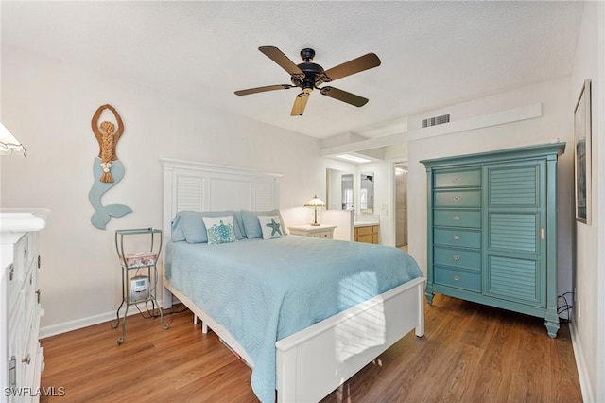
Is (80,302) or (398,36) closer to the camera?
(398,36)

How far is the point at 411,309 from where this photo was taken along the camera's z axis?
2361 mm

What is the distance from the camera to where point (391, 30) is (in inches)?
80.3

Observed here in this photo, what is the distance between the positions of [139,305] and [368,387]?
252 cm

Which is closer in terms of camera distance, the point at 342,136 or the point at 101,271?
the point at 101,271

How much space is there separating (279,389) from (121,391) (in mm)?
1101

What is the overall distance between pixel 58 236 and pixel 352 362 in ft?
9.11

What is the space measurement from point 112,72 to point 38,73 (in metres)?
0.56

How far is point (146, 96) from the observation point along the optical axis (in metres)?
3.05

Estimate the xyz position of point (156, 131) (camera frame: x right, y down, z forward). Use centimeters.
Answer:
(-168, -81, 315)

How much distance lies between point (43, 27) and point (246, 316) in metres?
2.58

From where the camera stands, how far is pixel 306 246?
2686 millimetres

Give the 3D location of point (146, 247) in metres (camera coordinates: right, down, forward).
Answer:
(-1.74, 0.51, 3.07)

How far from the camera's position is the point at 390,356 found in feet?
7.07

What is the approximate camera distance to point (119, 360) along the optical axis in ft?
6.79

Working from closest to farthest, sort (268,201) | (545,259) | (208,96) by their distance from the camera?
1. (545,259)
2. (208,96)
3. (268,201)

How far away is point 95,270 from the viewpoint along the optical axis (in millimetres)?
2736

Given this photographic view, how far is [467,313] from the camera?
9.75 ft

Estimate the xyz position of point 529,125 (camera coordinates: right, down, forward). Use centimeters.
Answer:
(250, -84, 302)

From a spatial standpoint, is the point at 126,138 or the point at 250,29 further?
the point at 126,138

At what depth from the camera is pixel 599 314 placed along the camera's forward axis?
4.71 ft

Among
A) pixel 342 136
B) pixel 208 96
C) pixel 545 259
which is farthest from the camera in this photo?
pixel 342 136

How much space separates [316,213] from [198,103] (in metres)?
2.65
